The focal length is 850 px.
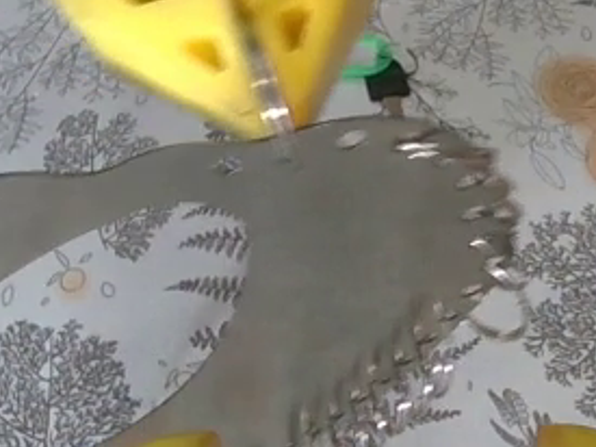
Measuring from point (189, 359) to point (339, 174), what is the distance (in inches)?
7.15

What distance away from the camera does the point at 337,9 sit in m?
0.121

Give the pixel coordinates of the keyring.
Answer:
(525, 315)

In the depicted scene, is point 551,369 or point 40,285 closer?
point 551,369

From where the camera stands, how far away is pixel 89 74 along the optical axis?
0.368 m

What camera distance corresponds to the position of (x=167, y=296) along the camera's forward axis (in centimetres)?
31.0

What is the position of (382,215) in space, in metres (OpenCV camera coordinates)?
(0.013, -0.001, 0.134)

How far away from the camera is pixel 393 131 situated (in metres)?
0.126

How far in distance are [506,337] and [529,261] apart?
0.033m

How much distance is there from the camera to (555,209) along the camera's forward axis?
0.326 meters

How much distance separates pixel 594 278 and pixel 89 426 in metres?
0.184

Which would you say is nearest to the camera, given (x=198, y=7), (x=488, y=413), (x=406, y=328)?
(x=198, y=7)

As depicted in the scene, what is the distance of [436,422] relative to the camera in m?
0.283

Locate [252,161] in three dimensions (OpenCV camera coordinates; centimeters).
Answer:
(-0.7, -0.9, 12.7)

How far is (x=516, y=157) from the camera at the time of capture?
34.0 cm

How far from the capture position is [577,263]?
12.32 inches

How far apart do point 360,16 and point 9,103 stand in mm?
264

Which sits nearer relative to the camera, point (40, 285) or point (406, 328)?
point (406, 328)
